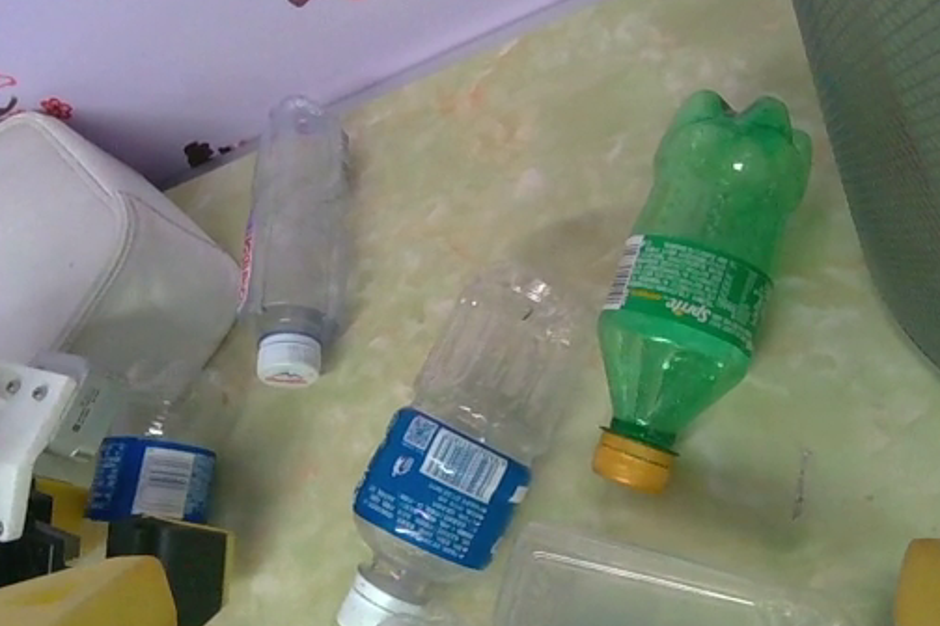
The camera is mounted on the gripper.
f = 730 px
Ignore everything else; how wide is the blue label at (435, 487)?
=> Roughly 5.9 centimetres.
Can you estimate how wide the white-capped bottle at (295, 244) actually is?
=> About 5.6 centimetres.
